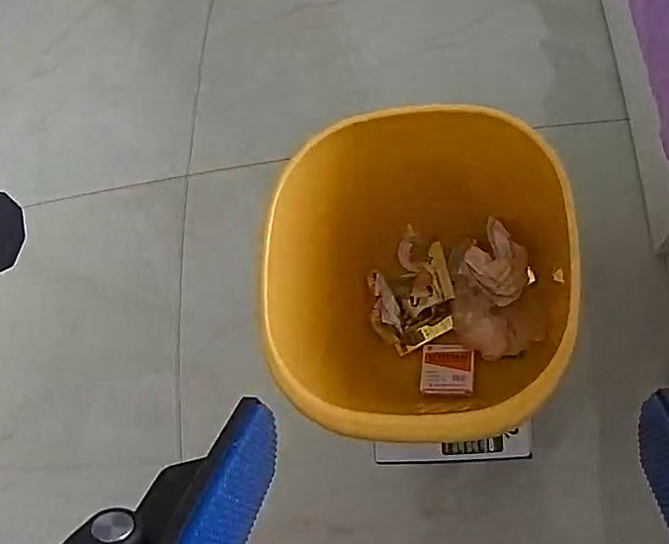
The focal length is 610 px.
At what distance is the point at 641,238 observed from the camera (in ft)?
2.298

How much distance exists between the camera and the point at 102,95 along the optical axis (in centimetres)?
104.4

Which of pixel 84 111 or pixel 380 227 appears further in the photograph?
pixel 84 111

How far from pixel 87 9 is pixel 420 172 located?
100.2 centimetres

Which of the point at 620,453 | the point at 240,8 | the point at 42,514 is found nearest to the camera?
the point at 620,453

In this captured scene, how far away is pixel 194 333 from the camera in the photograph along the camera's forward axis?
33.88 inches

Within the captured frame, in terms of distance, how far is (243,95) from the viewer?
3.077 ft

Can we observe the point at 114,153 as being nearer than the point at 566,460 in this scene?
No

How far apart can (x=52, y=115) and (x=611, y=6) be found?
1.009 m

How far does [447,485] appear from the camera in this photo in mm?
704

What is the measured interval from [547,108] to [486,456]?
1.593 ft

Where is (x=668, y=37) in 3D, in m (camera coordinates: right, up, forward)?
(0.216, 0.158, 0.337)

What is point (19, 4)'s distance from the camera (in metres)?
1.243

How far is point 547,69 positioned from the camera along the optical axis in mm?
794

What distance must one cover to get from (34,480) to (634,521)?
0.912 meters

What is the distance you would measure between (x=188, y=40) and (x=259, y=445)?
1.026 meters

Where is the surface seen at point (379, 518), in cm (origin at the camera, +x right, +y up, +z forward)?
(4.7, -30.9, 71.9)

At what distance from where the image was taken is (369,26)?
902mm

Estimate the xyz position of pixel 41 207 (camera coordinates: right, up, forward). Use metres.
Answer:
(-0.548, 0.110, 1.026)

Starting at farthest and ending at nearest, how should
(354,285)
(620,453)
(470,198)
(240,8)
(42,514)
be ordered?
(240,8)
(42,514)
(620,453)
(354,285)
(470,198)

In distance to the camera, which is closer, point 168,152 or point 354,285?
point 354,285

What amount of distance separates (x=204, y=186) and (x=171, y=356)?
0.847 feet

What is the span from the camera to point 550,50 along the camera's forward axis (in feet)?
2.624
